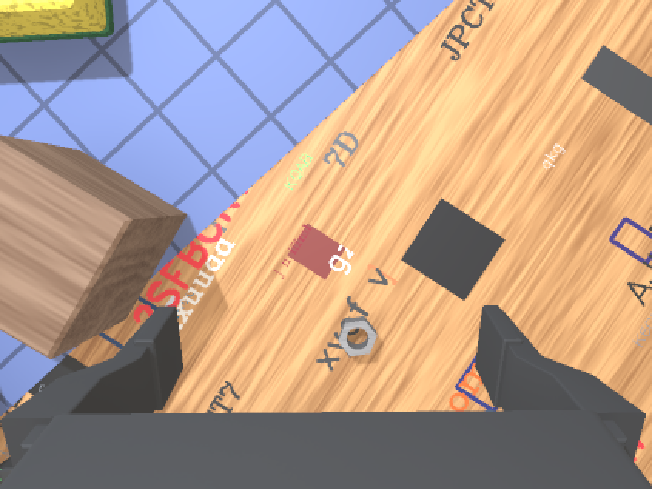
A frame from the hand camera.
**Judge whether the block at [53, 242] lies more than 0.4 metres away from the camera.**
Nope.

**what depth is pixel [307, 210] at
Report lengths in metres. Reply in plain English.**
Its depth is about 0.223 metres.

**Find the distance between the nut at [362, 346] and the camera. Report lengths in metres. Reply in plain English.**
0.222 metres.

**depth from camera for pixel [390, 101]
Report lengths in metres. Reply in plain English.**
The depth is 0.216 metres.

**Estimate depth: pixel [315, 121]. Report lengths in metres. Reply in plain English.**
Around 0.218 metres.

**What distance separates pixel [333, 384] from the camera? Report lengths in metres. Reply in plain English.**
It's 0.230 metres away.

